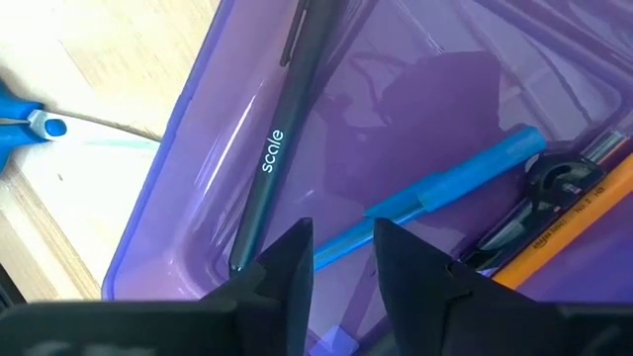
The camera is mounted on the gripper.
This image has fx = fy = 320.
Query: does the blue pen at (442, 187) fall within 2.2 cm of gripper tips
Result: no
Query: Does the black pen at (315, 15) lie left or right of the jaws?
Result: left
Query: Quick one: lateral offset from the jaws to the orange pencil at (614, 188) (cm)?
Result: 8.0 cm right
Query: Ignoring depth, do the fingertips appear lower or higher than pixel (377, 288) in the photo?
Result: higher
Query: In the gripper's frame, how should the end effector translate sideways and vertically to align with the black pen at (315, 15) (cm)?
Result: 1.2 cm left; 7.0 cm up
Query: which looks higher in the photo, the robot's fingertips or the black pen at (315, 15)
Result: the black pen at (315, 15)
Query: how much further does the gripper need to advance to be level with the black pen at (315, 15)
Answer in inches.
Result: approximately 1.3 in
